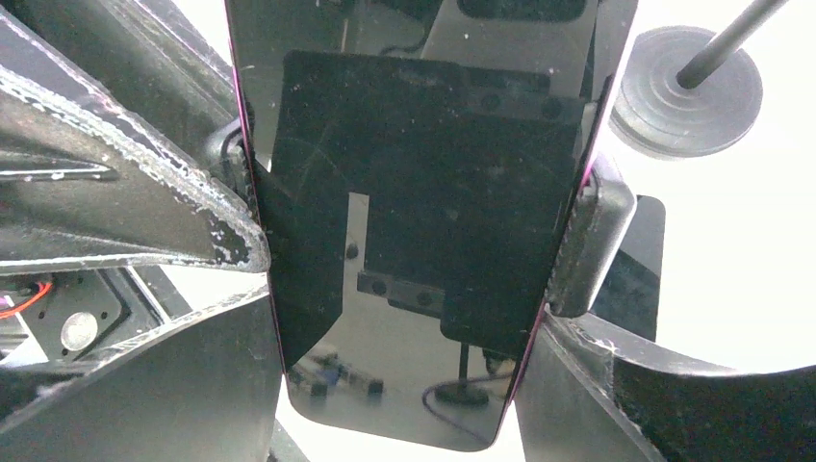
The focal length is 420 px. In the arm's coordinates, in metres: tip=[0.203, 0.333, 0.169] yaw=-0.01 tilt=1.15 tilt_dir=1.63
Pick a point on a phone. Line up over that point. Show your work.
Phone: at (423, 108)
Where the gripper would land: (397, 280)
Offset right in the picture ≈ 0.017 m
Offset up in the picture ≈ 0.021 m
Picture right, in the arm's axes = (cos(yaw), sin(yaw)) = (cos(-0.01), sin(-0.01)) = (1.000, -0.010)
Picture up, in the arm's axes = (-sin(yaw), cos(yaw)) = (0.010, 1.000)
Move = offset right · picture right + offset up · picture up = 0.017 · (1.000, -0.010) + 0.021 · (0.010, 1.000) = (0.017, 0.021) m
New position = tip + move = (0.203, 0.333) + (0.017, 0.021) = (0.220, 0.354) m
Distance to move = √(0.017² + 0.021²) = 0.027 m
Lined up before moving (within 0.02 m)? 0.027 ≥ 0.02, so no
